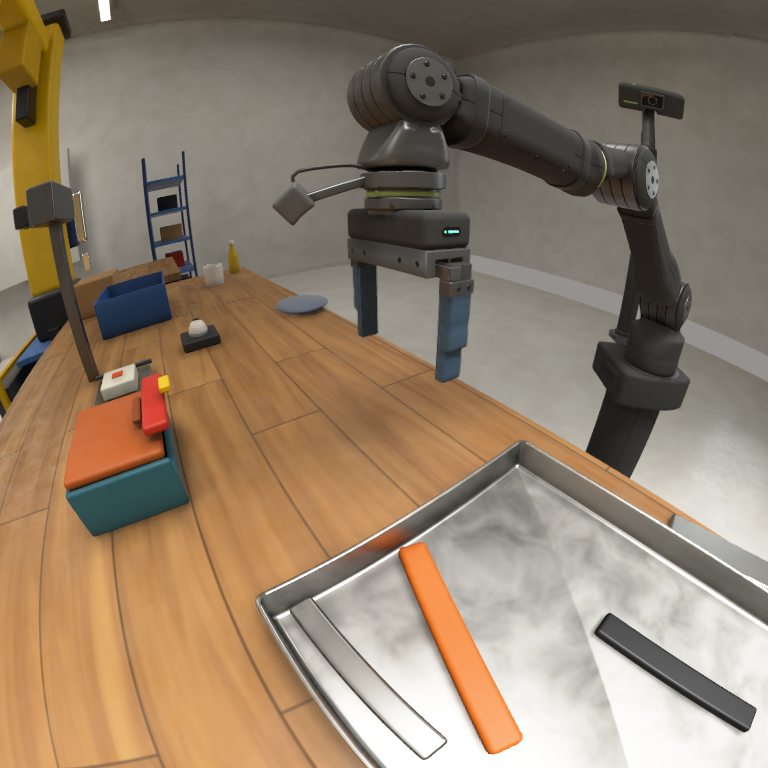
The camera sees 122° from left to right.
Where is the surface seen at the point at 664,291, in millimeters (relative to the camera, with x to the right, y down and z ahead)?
(559, -184, 549)

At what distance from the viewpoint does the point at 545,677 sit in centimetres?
20.8

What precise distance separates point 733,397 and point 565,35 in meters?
6.06

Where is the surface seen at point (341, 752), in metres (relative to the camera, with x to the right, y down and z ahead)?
(-0.032, 0.276, 0.167)

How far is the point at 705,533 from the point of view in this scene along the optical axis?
0.960 feet

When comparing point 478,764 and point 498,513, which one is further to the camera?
point 498,513

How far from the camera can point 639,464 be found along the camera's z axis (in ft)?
5.18

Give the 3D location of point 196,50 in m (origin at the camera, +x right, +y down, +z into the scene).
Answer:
(-2.714, -4.827, 3.084)

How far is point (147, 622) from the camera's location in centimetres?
24.6

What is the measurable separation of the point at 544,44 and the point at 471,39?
52.67 inches

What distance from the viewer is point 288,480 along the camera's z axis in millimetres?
439

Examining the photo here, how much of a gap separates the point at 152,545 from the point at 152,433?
13.3cm

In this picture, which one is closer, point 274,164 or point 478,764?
point 478,764

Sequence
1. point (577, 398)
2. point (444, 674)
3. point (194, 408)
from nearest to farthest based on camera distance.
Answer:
point (444, 674), point (194, 408), point (577, 398)

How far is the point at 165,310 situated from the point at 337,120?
5656 mm

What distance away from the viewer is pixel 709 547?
0.27m

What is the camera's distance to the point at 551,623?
253 mm

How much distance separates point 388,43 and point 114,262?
19.758 ft

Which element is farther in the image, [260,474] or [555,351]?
[555,351]

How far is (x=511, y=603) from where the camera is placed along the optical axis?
0.913 ft

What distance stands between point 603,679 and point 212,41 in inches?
260.75

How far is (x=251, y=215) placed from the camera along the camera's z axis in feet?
15.95

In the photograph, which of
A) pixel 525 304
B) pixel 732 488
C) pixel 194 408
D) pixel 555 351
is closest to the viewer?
pixel 194 408
